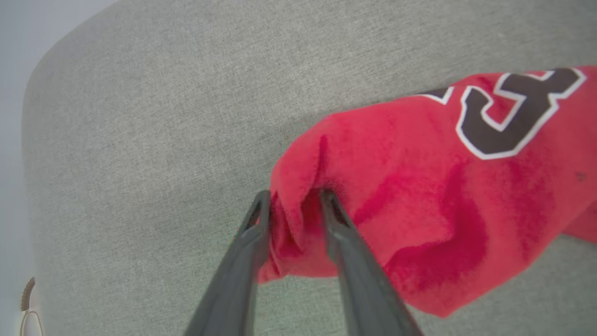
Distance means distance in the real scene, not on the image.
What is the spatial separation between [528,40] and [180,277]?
0.949 feet

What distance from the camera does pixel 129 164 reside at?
0.610ft

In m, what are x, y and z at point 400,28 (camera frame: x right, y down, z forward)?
(0.073, -0.093, 0.157)

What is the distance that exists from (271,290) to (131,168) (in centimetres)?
14.8

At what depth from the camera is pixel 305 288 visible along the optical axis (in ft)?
0.48

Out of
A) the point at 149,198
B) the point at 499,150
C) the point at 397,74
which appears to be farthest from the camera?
the point at 149,198

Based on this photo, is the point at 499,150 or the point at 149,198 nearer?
the point at 499,150

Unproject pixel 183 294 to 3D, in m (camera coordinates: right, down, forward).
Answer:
(-0.081, 0.097, 0.161)

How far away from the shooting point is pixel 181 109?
18.3 cm

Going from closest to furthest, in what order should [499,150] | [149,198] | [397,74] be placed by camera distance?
[499,150], [397,74], [149,198]

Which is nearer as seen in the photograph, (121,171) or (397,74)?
(397,74)

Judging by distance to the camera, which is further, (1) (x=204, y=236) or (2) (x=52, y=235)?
(2) (x=52, y=235)

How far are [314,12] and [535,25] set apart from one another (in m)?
0.15

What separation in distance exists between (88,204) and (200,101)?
133 mm

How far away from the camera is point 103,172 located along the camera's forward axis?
0.19 m

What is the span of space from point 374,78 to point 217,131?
120mm

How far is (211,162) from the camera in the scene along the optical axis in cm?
17.0

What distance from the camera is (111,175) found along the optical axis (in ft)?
0.62

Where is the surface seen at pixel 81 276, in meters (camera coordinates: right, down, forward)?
(-0.180, 0.097, 0.181)

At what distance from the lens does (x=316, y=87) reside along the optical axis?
0.16m

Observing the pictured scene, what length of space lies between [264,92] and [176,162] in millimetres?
87

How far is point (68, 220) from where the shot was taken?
0.633ft

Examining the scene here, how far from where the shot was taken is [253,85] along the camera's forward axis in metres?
0.17
